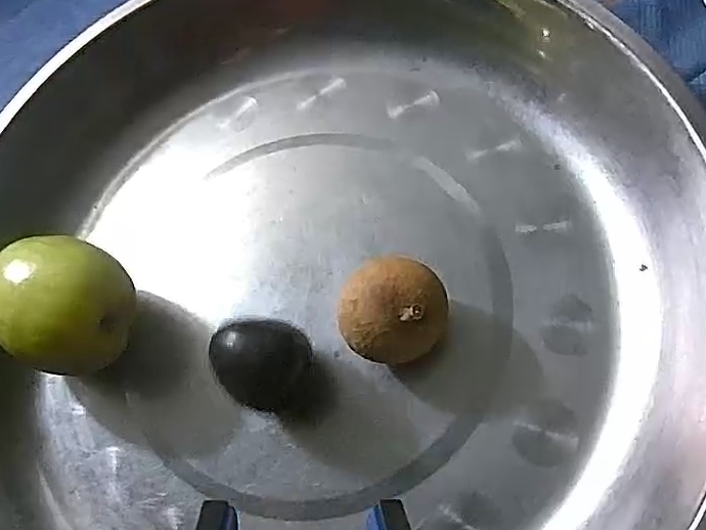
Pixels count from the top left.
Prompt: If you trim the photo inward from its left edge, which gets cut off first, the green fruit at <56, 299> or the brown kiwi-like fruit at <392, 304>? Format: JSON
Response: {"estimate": "the green fruit"}

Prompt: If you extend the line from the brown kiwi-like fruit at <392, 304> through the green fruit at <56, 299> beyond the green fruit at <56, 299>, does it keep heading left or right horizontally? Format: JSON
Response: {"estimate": "left"}

